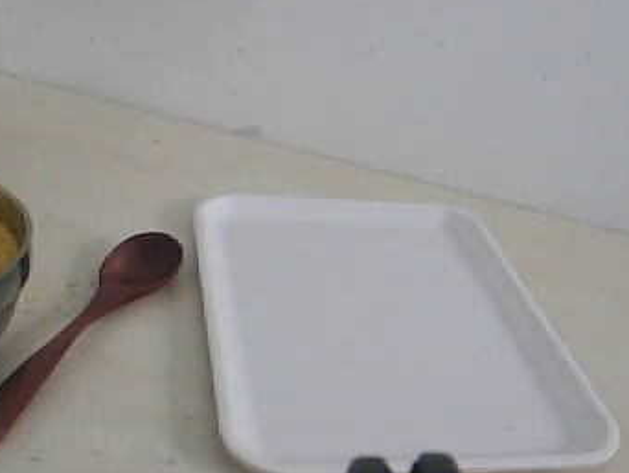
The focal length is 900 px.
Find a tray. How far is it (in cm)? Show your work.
Location: (374, 326)
Endpoints: (208, 339), (548, 327)
Apparent span = √((548 - 208)² + (339 - 327)²) = 340 px
Physical span ≈ 19.9 cm
Distance = focal length × physical span / apparent span = 900 × 19.9 / 340 = 52.7 cm
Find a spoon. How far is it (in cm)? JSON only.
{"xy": [146, 260], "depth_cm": 50.7}
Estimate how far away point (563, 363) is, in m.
0.51
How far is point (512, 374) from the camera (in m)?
0.50
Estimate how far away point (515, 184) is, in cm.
69.2
